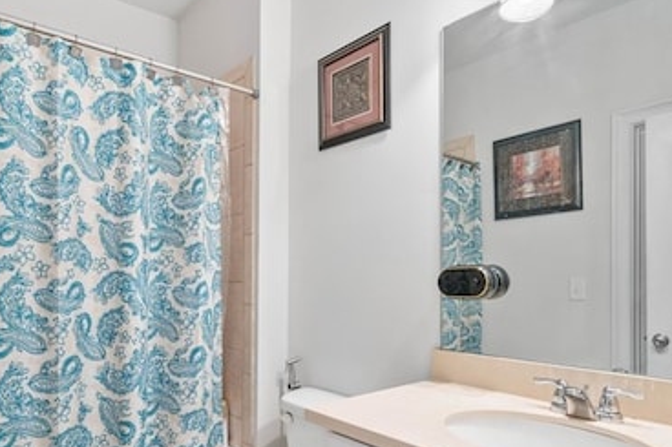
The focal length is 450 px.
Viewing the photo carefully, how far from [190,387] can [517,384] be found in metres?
1.13

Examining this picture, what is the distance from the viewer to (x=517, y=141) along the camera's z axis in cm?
133

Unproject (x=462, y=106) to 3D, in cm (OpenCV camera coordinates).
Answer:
(37, -33, 143)

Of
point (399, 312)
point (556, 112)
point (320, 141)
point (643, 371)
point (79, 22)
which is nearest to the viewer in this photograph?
point (643, 371)

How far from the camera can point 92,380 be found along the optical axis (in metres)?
1.44

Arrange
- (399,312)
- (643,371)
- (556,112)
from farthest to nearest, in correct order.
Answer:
(399,312) → (556,112) → (643,371)

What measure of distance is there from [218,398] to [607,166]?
1.49 m

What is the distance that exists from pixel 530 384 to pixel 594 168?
22.1 inches

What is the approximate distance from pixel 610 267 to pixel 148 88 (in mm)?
1593

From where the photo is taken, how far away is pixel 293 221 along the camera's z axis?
1.95 meters

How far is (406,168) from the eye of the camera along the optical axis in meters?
1.53

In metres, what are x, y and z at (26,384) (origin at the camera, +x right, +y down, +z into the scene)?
(-0.98, 0.51, 1.31)

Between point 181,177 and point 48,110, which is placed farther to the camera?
point 181,177

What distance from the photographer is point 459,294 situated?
125 centimetres

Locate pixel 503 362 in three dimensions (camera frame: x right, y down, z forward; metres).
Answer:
(0.45, 0.39, 1.24)

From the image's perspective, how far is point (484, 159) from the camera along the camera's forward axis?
1.38m

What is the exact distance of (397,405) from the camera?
1.07 metres

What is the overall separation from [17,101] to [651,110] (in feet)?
5.70

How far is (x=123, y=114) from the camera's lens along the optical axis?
5.34ft

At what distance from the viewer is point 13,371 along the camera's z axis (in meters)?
1.29

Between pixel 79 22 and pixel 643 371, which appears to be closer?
pixel 643 371

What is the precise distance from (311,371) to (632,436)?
3.72 ft

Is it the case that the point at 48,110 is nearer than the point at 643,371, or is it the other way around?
the point at 643,371
